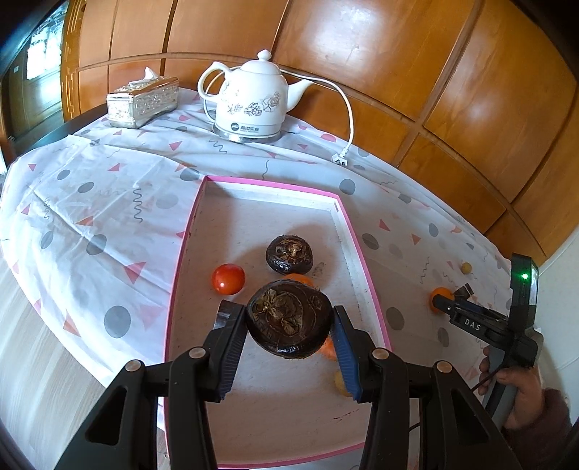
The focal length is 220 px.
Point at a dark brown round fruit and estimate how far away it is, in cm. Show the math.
Location: (289, 319)
Edge pixels: (247, 303), (328, 334)
Span in pixels = √((328 - 247)² + (334 - 303)²) = 87 px
True span ≈ 4.4 cm
Distance = focal length × true span / span in pixels = 220 × 4.4 / 87 = 11.1 cm
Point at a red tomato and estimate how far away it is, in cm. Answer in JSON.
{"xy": [228, 278], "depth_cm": 18.7}
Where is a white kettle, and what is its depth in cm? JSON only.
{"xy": [253, 105], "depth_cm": 34.2}
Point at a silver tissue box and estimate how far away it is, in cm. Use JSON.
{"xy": [143, 102], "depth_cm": 33.4}
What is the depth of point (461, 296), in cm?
29.4
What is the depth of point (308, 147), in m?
0.451
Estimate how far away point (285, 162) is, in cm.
34.7
